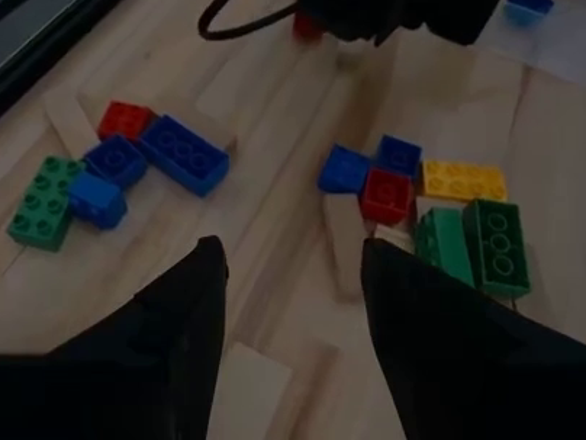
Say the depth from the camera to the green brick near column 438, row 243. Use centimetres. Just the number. 30.0
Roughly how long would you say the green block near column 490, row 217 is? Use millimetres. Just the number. 67
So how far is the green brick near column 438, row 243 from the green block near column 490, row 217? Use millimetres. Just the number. 53
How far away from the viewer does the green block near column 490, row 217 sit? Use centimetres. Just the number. 32.4
